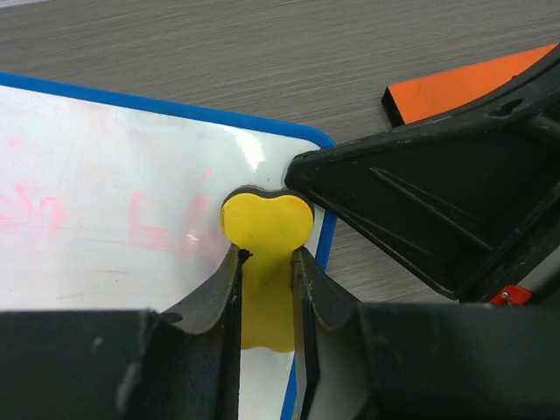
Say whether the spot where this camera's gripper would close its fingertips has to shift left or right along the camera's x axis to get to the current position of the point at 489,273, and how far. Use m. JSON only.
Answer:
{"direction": "right", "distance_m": 0.074}

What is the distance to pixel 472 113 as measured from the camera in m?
0.11

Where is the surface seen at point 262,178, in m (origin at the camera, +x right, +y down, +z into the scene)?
(-0.008, -0.014, 0.149)

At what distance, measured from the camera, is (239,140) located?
0.14 m

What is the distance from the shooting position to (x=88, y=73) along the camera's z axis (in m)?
0.32

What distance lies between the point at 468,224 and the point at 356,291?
0.501ft

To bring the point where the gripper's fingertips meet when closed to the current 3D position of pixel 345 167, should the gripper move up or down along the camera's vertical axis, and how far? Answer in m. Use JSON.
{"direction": "up", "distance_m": 0.035}

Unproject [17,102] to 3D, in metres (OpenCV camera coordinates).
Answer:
(-0.120, -0.050, 0.155)

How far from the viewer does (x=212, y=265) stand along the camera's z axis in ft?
0.56

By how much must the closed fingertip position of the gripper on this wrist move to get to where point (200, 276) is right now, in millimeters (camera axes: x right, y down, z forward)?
(-37, 14, 26)

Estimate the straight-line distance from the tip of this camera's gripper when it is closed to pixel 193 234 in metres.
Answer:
0.04

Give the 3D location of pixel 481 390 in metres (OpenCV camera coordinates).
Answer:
(0.018, 0.016, 0.030)

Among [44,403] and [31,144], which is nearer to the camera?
[44,403]

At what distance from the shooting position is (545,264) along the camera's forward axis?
0.10m

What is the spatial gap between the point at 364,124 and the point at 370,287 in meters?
0.14

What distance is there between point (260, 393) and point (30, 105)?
0.18m

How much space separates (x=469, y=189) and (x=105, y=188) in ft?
0.51

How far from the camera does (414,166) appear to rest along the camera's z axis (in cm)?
11.7

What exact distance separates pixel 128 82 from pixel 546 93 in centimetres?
32.4

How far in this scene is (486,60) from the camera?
0.33 m

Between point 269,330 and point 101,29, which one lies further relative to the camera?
point 101,29

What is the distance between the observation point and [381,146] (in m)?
0.12

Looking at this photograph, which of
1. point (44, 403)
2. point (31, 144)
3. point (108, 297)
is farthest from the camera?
point (108, 297)

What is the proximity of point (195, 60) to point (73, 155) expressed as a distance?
7.99 inches

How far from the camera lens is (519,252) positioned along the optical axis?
10.7cm

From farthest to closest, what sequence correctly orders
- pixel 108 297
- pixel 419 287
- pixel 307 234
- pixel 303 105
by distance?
1. pixel 303 105
2. pixel 419 287
3. pixel 108 297
4. pixel 307 234

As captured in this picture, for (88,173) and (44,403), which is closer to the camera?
(44,403)
